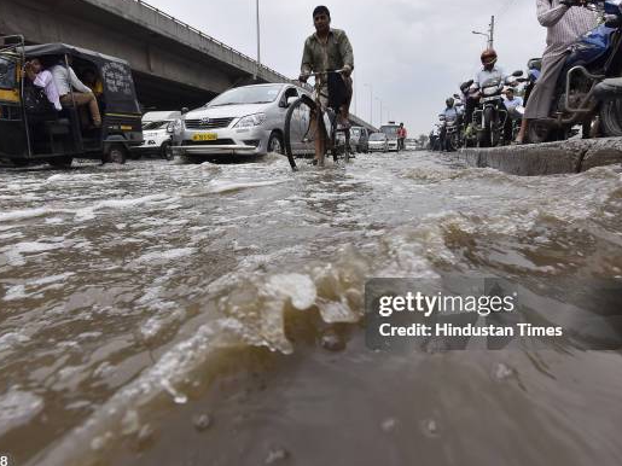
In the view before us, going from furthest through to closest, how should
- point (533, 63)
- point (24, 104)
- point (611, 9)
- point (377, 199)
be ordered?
point (24, 104), point (533, 63), point (611, 9), point (377, 199)

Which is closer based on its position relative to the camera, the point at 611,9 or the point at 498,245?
the point at 498,245

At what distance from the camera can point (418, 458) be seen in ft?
2.13

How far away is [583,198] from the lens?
88.3 inches

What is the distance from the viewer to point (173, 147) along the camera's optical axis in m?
8.01

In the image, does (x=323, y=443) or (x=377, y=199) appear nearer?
(x=323, y=443)

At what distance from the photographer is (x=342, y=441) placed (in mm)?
682

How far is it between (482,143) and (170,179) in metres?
6.22

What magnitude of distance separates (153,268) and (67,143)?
725 centimetres

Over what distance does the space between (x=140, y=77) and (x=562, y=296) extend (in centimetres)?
2466

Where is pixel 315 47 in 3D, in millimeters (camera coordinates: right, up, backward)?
(60, 2444, -5661)

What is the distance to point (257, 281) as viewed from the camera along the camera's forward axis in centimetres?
118

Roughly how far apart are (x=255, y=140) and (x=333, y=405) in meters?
6.95

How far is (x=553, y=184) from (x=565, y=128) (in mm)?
2304

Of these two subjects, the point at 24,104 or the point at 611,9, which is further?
the point at 24,104

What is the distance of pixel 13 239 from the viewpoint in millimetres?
1924

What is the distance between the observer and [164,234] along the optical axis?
1941 mm

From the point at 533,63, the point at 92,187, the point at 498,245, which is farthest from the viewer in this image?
the point at 533,63

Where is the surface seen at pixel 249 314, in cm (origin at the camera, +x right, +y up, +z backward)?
(-15, -19, -102)

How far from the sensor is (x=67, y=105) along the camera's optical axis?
7081mm

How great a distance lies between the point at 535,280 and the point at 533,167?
2.92 meters

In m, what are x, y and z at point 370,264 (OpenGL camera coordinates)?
(0.18, -0.10, -1.31)

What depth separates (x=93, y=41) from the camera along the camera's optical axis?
57.9 feet
